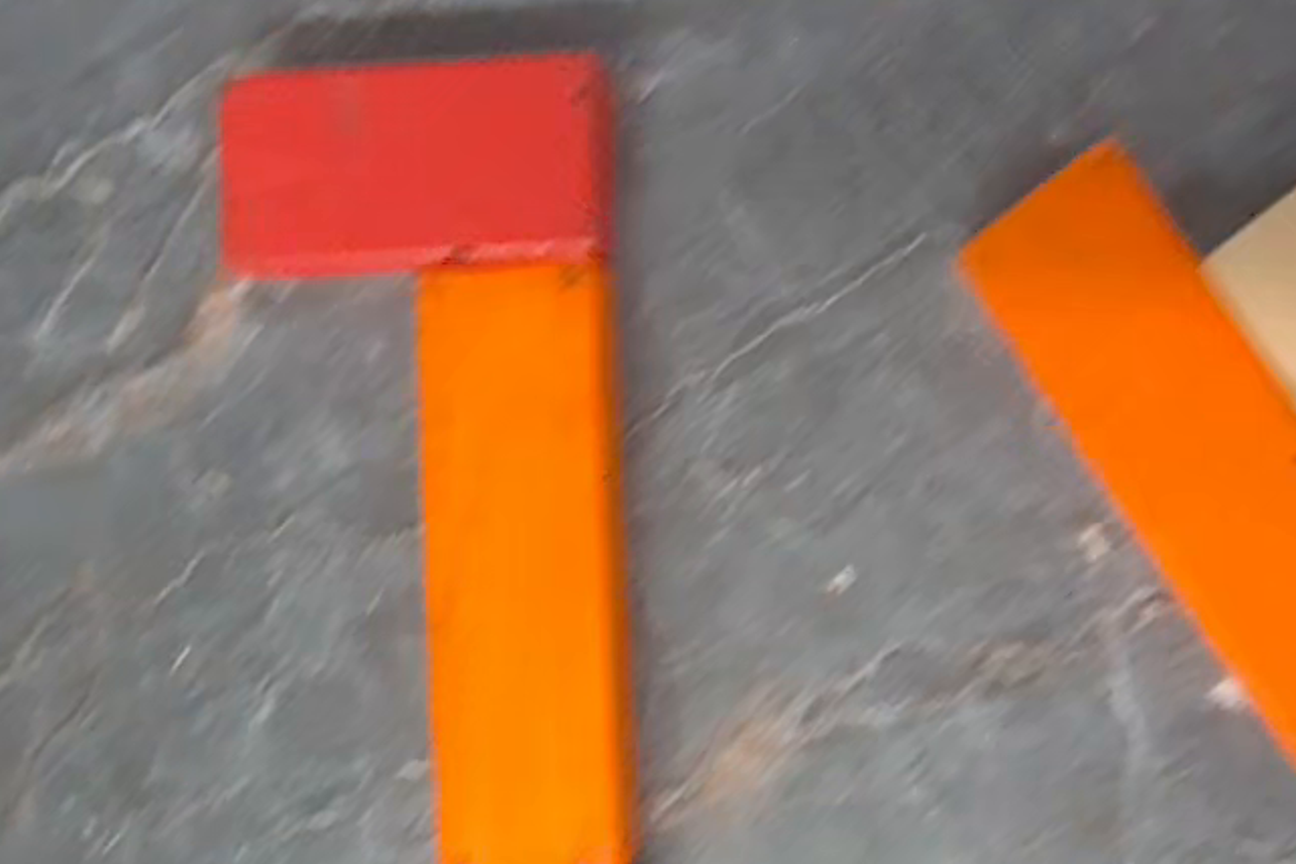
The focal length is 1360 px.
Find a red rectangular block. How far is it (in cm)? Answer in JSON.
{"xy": [386, 170], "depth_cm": 21.7}
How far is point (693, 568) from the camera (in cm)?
22.6
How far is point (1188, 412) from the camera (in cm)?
20.6
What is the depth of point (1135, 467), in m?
0.21
